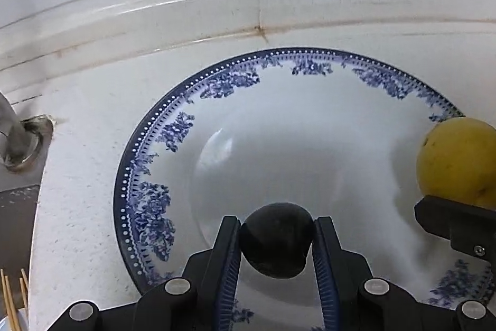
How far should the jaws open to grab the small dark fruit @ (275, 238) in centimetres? 2.5
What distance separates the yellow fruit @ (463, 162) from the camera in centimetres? 11.9
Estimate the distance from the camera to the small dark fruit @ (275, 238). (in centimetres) 10.5
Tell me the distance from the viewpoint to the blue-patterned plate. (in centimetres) 19.5
